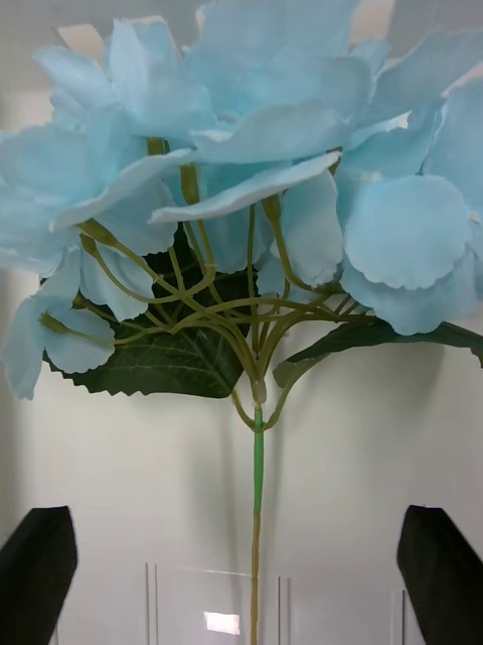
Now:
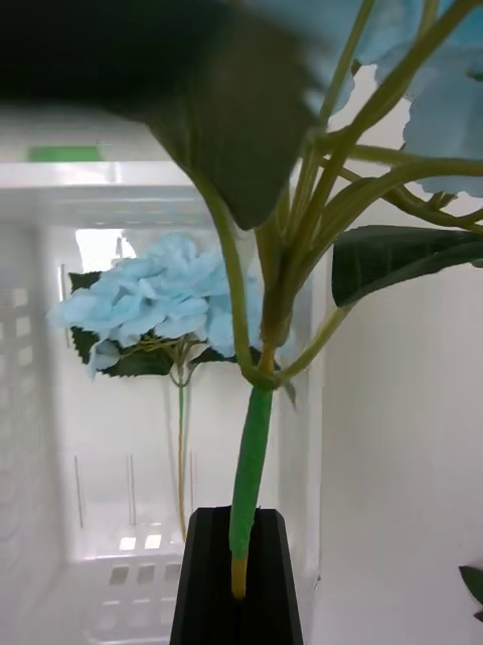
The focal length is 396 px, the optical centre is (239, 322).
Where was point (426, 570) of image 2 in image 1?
out of view
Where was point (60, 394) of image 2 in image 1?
[24, 427]
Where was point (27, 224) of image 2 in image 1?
out of view
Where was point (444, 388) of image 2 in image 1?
out of view
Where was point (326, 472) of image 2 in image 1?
out of view
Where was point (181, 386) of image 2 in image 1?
[260, 428]
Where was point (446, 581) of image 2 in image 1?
out of view
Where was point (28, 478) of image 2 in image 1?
out of view
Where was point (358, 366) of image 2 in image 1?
out of view
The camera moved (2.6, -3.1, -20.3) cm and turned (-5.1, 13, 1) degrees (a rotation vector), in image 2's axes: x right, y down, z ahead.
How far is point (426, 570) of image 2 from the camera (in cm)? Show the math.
Match in image 1: out of view, so can't triangulate
Depth ≈ 42.8 cm
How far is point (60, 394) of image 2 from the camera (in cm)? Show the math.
Match in image 1: (24, 427)
Lens distortion: small
Corrected for the turn = (24, 427) rotated by (5.1, -13, -1) degrees = (-102, 409)
Disparity in x = -102 - 60 = -162 px
Pixels from centre = -102 - 239 = -341 px
Depth = (focal length · move right - pixels from centre · move ahead) / disparity = (396 · 2.6 - (-341) · (-20.3)) / (-162) = (1029.6 - 6922.3) / (-162) = -5892.7 / (-162) = 36.4 cm
